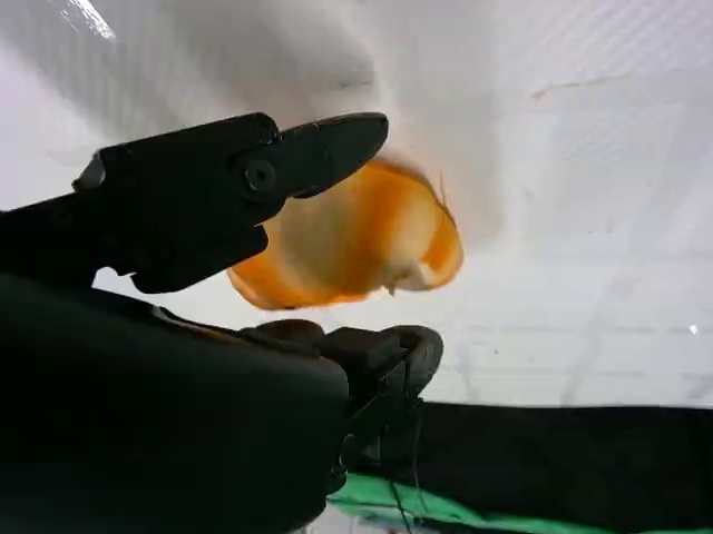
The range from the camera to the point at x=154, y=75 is 6.0 inches.
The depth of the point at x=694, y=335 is 10.2 inches.
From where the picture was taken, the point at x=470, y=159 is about 6.4 inches away.
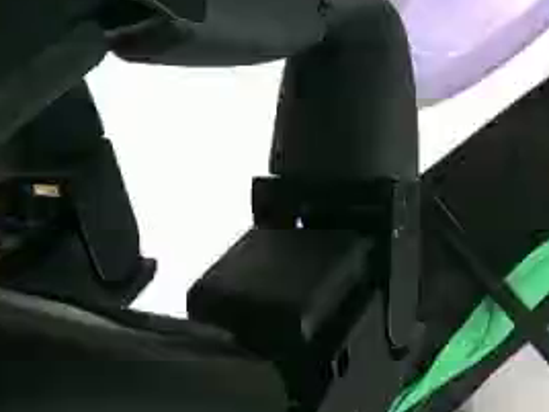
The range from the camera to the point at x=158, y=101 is 10.8 inches.
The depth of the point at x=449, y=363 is 37.0 inches.
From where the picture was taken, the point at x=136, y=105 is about 10.5 inches away.
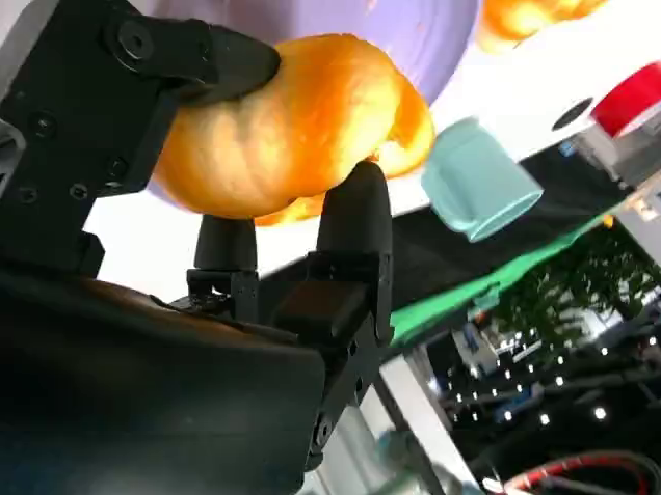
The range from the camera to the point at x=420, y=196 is 20.1 inches.
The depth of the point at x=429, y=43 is 9.3 inches.
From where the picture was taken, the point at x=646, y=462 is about 158.9 inches away.
